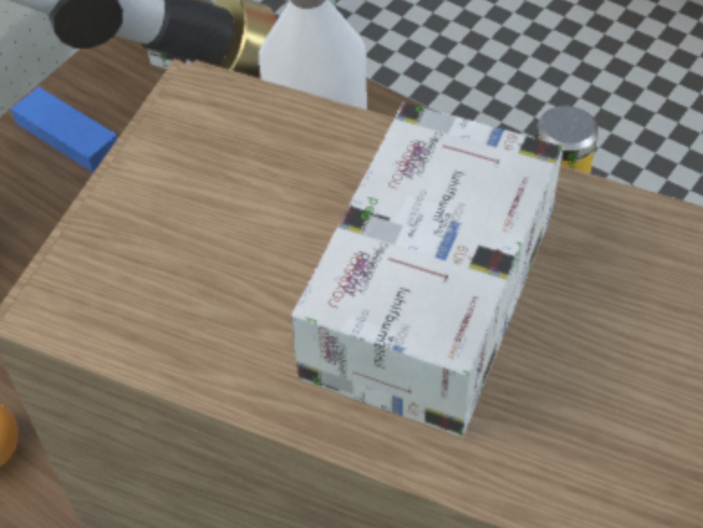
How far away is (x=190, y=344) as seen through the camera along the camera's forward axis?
25.25 inches

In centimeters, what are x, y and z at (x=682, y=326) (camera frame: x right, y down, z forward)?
(17.3, 3.2, 64.1)

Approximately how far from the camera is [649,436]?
60.4cm

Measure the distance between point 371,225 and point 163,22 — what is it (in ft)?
1.60

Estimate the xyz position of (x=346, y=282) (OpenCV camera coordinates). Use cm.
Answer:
(-0.3, 0.9, 58.8)

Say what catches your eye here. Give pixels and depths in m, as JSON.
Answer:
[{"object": "box", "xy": [427, 266], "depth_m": 0.593}, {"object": "block", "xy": [64, 129], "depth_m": 1.232}]

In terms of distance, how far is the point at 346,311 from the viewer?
578 mm

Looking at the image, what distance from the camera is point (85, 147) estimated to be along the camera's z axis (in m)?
1.22

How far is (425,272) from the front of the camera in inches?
23.27

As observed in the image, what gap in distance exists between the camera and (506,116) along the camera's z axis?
240.1cm

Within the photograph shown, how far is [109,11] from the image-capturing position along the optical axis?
982 millimetres

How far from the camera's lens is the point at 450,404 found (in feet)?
1.92
